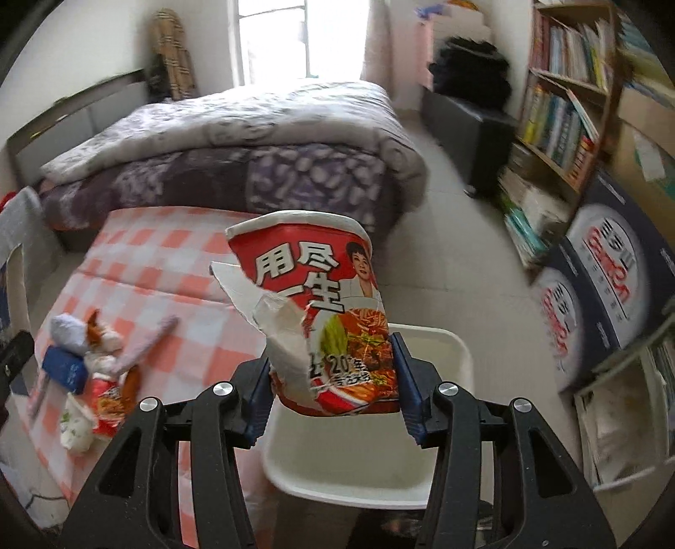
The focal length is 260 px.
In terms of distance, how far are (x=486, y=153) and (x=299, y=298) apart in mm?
1114

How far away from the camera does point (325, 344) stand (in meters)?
0.085

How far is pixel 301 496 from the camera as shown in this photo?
18.6cm

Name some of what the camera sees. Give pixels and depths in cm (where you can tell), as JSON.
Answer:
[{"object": "bin", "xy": [455, 351], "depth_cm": 30.5}, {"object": "torn red noodle cup", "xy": [312, 313], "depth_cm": 8.7}, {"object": "red wrapper", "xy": [107, 401]}]

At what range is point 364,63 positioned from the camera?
5.337 ft

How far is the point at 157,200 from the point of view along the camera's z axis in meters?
0.535

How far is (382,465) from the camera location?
28.2cm

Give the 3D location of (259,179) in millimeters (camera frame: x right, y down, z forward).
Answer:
(-162, -202, 496)

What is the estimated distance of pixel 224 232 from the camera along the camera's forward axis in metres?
0.457

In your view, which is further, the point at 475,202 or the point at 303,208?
the point at 475,202

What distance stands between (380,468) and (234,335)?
0.267m

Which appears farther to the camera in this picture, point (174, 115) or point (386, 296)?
point (174, 115)

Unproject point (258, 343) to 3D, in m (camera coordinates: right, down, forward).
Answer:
(-0.099, 0.082, 0.307)

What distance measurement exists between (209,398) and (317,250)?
6.5cm

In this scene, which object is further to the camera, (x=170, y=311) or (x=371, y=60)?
(x=371, y=60)

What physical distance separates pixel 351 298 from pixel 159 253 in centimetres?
47.7

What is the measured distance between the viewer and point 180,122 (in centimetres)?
56.9

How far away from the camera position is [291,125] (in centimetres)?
49.7
